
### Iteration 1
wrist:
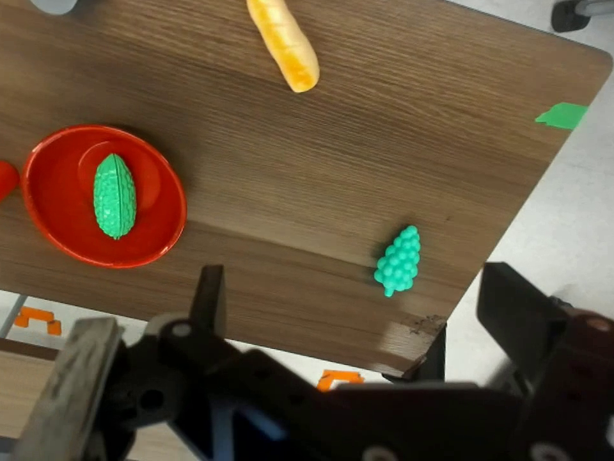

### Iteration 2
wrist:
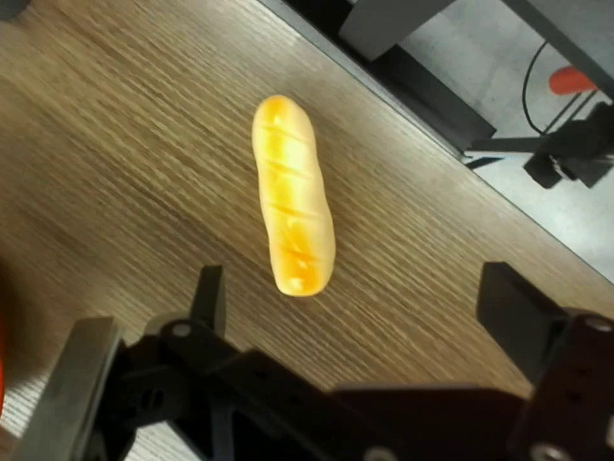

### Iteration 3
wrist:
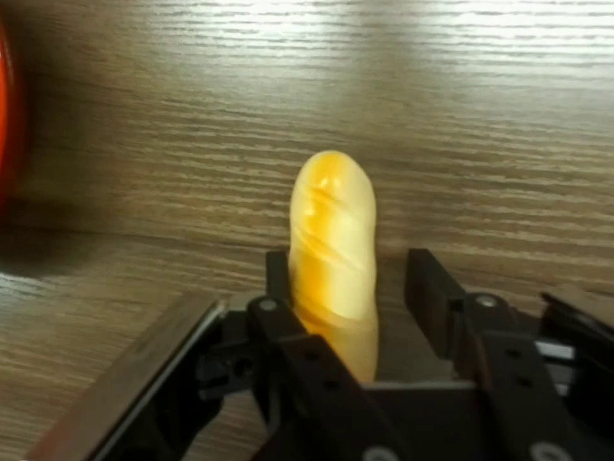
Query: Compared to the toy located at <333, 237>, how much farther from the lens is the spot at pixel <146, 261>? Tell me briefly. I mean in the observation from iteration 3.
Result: 4.2 cm more distance.
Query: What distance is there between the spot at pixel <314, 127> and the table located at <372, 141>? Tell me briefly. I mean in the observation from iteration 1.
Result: Around 6.0 cm, point to point.
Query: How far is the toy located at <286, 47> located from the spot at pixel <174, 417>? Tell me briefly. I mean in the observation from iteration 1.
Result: Close to 35.9 cm.
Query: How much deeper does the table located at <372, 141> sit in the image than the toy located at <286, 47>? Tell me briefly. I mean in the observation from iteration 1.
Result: Looks like 7.0 cm.
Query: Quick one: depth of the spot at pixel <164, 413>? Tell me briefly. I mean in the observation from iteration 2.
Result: It's 11.2 cm away.
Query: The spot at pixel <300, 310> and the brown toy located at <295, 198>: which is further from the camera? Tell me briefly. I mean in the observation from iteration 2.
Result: The more distant is the spot at pixel <300, 310>.
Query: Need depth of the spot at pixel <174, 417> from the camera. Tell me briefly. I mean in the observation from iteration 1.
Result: 11.3 cm.
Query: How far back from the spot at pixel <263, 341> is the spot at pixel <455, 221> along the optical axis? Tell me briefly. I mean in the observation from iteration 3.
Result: It's 7.0 cm farther away.
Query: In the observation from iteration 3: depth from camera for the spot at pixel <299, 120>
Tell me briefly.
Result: I'd say 18.4 cm.
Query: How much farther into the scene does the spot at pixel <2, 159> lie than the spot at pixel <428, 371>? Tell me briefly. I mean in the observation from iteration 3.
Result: Roughly 4.5 cm farther from the camera.
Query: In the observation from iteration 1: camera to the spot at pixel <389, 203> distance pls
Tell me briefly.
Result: Depth: 51.5 cm.
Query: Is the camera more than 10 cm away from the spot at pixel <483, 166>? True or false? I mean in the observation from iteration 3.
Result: true
